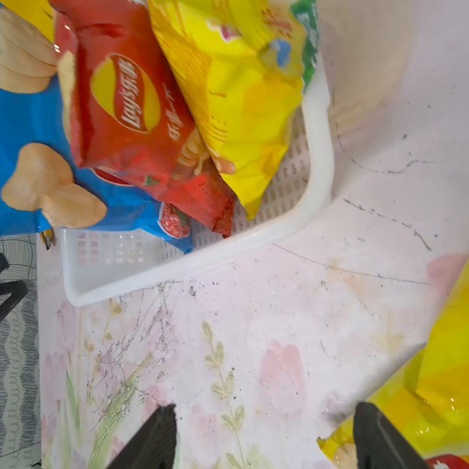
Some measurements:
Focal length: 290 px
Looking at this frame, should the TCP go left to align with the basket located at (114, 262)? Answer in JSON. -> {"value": true}
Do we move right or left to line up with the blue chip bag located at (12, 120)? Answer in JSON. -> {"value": "left"}
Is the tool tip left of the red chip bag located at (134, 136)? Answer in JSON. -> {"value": false}
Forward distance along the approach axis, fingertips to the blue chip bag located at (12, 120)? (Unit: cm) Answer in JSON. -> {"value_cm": 15.6}
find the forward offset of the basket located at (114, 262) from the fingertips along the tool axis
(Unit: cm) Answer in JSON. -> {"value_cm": 27.1}
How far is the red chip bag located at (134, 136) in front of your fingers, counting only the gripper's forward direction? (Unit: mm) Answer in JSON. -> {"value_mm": 108}
